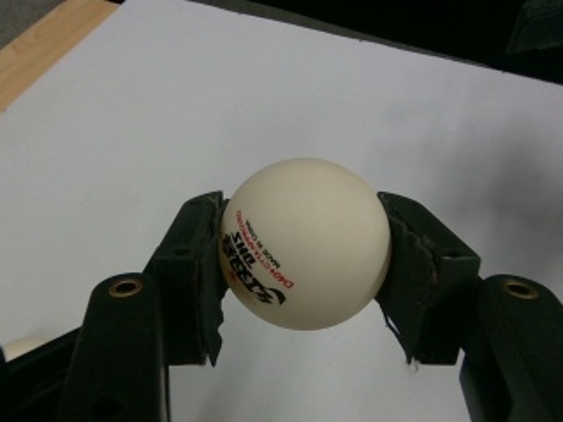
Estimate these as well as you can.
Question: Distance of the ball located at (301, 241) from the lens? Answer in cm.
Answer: 7.7 cm

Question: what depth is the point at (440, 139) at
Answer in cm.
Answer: 29.3 cm

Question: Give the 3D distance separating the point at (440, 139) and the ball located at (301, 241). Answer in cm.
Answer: 25.3 cm

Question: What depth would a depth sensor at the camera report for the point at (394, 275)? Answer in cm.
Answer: 8.6 cm

